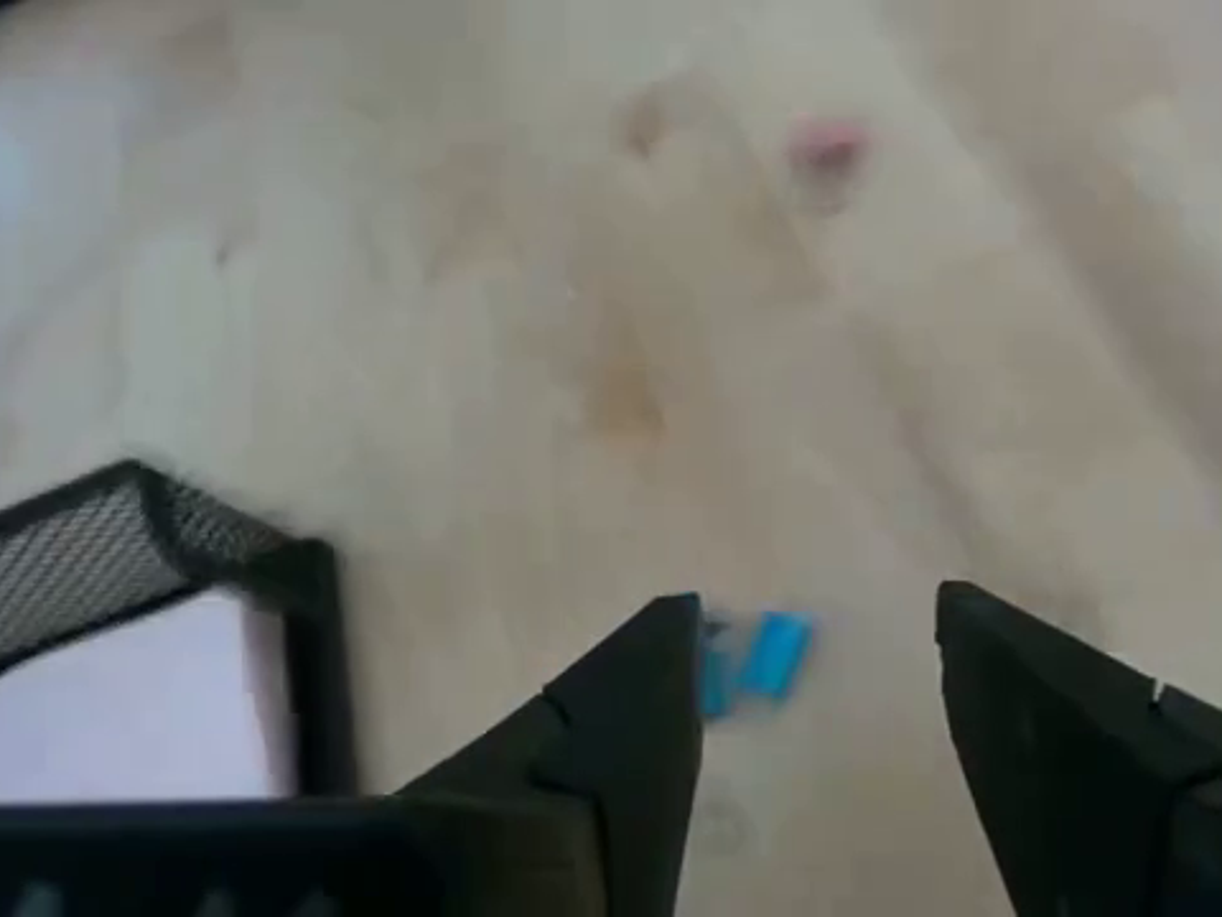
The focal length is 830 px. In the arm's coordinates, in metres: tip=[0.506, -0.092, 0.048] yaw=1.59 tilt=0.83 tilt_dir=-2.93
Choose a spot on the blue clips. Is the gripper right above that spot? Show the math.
Blue clips: at (757, 655)
Where the gripper would land: (849, 692)
Gap right in the image ≈ -0.018 m
Gap up in the image ≈ 0.006 m
Image right, in the arm's axes = (cos(yaw), sin(yaw)) = (cos(1.59), sin(1.59)) = (-0.019, 1.000)
Image up, in the arm's axes = (-sin(yaw), cos(yaw)) = (-1.000, -0.019)
Move = gap right * image right + gap up * image up = -0.018 * (-0.019, 1.000) + 0.006 * (-1.000, -0.019) = (-0.006, -0.018) m
New position = tip + move = (0.506, -0.092) + (-0.006, -0.018) = (0.500, -0.110) m
Length of the move = sqrt((-0.006)^2 + (-0.018)^2) = 0.019 m
Lined up (within 0.02 m)? 0.019 < 0.02, so yes
